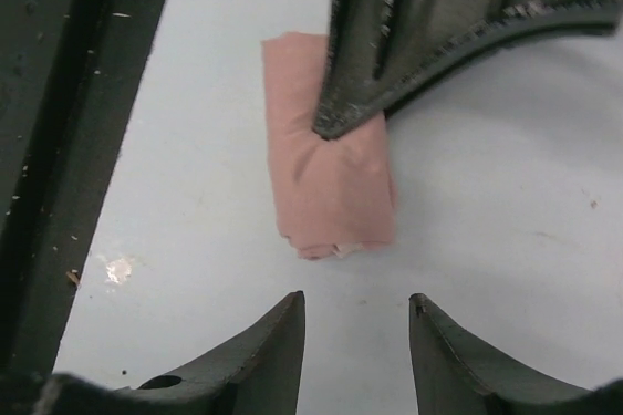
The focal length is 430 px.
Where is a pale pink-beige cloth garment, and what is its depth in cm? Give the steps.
Location: (333, 185)
Edge pixels: (269, 151), (386, 134)
Span in the image = sqrt((386 - 269)^2 + (151 - 134)^2) = 118 px
True span ≈ 5.3 cm
Depth = focal length * true span / span in the image = 430 * 5.3 / 118 = 19.3 cm
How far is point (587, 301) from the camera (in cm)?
25.2
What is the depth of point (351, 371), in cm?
23.0
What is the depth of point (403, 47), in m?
0.167
